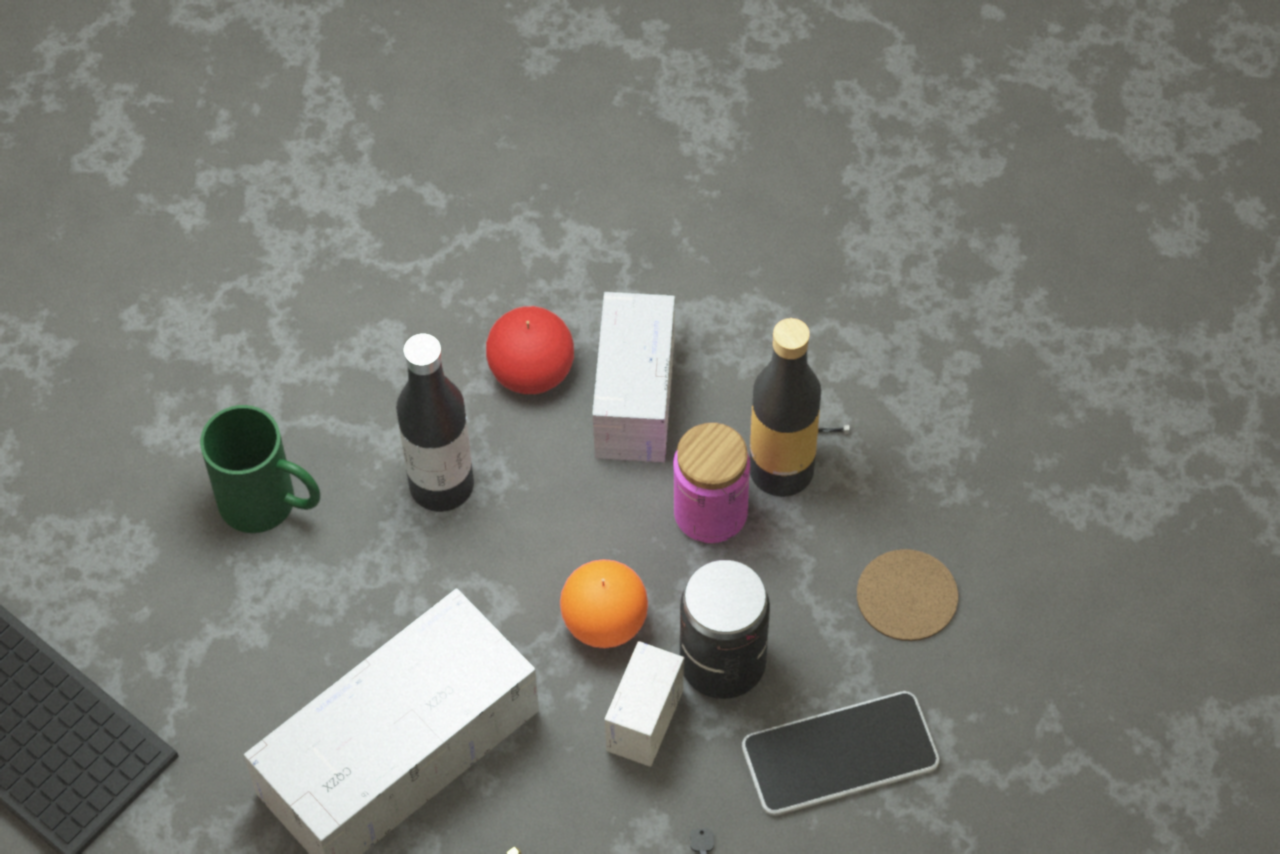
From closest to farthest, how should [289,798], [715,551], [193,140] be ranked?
[289,798], [715,551], [193,140]

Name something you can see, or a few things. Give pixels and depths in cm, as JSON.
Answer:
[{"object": "box", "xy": [634, 377], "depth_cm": 250.5}]

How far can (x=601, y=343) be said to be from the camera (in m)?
2.524

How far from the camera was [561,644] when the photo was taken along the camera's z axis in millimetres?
2457

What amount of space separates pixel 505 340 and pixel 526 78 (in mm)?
363

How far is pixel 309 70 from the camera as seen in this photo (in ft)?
9.140

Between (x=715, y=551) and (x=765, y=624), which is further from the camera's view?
(x=715, y=551)

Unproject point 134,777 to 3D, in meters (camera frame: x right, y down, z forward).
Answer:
(-0.435, 0.301, 2.378)

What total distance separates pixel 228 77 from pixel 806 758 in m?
0.934

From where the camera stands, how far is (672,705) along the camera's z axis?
2.401 metres

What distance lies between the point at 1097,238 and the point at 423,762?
855 mm

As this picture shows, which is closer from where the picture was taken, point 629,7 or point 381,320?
point 381,320

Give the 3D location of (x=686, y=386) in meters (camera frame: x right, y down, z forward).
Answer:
(0.044, -0.038, 2.592)

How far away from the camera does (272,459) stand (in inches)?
95.77

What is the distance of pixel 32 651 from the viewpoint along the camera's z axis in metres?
2.439

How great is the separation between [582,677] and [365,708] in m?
0.211

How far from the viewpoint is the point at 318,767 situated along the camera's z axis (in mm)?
2306

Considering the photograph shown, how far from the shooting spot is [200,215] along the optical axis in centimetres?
269.6
